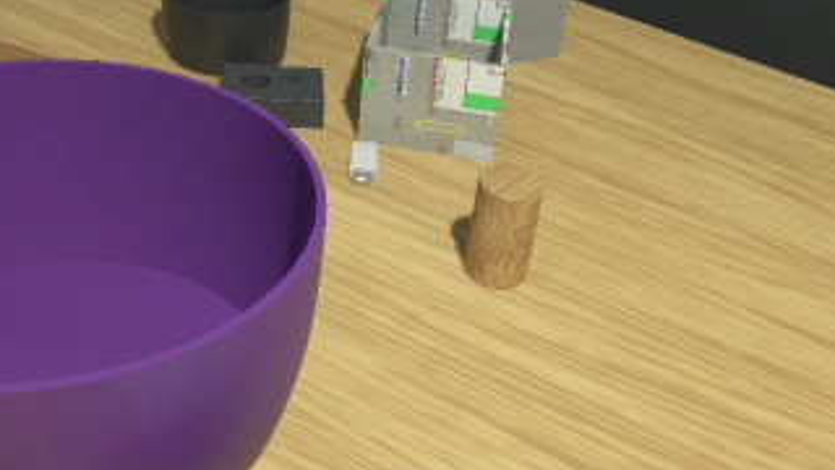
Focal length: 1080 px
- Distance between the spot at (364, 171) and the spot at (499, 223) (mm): 140 mm
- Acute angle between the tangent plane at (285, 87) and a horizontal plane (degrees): 0 deg
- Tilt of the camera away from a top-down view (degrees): 54 deg
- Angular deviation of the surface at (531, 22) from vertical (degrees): 0 deg
